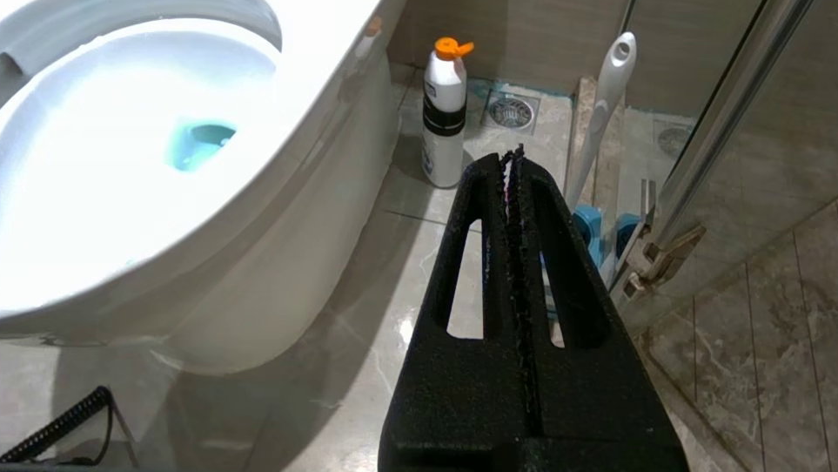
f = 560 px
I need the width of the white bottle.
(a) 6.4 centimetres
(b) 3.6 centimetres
a
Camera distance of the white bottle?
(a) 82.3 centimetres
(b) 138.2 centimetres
a
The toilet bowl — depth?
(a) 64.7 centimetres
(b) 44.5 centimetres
a
